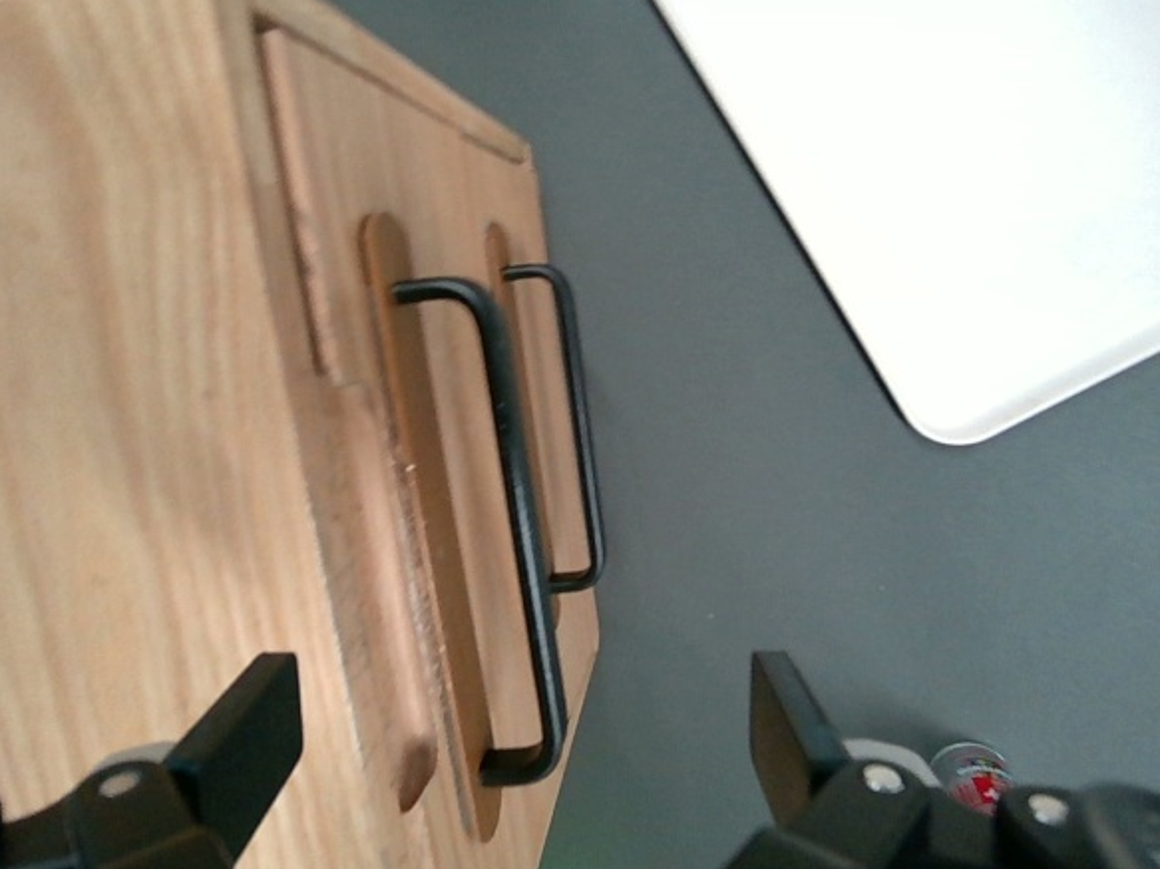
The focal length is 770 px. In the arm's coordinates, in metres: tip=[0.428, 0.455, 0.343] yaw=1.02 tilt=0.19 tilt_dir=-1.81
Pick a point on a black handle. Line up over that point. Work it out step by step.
Black handle: at (508, 766)
Going straight down, the gripper lands at: (650, 383)
Offset right in the image ≈ -0.025 m
Offset up in the image ≈ -0.085 m
Image right, in the arm's axes = (cos(yaw), sin(yaw)) = (cos(1.02), sin(1.02)) = (0.523, 0.852)
Image up, in the arm's axes = (-sin(yaw), cos(yaw)) = (-0.852, 0.523)
Move = offset right × image right + offset up × image up = -0.025 × (0.523, 0.852) + (-0.085) × (-0.852, 0.523) = (0.059, -0.066) m
Target = tip + move = (0.428, 0.455) + (0.059, -0.066) = (0.487, 0.389) m
Length of the move = √(0.059² + (-0.066)²) = 0.089 m
Lined up before moving (within 0.02 m)? 0.089 ≥ 0.02, so no
